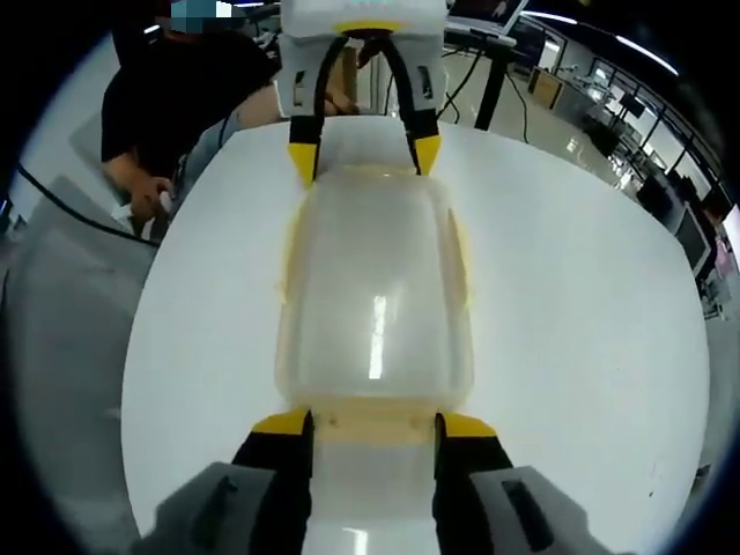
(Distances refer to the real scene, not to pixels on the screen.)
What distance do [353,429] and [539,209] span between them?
249 millimetres

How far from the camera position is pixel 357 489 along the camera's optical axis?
105 millimetres

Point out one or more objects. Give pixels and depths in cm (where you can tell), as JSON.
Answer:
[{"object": "clear plastic food container", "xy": [376, 295]}, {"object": "round white table", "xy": [578, 312], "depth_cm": 14.9}]

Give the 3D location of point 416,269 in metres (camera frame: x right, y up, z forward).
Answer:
(0.030, 0.017, 0.158)

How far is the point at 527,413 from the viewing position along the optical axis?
0.121 meters

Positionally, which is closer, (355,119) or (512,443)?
(512,443)

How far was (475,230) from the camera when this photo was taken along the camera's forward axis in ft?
0.575

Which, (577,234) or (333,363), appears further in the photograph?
(577,234)

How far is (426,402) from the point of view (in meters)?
0.123

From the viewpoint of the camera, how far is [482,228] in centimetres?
17.7

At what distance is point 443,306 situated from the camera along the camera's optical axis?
0.485 feet

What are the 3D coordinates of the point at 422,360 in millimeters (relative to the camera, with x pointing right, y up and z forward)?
(29, -37, 134)

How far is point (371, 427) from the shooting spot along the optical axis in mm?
111

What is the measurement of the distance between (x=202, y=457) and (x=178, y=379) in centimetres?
5.7

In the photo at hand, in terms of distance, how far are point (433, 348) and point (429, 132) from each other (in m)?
0.151

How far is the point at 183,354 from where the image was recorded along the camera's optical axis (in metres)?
0.132

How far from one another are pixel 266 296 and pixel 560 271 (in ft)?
0.765

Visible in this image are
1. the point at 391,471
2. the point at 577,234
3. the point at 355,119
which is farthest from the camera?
the point at 355,119
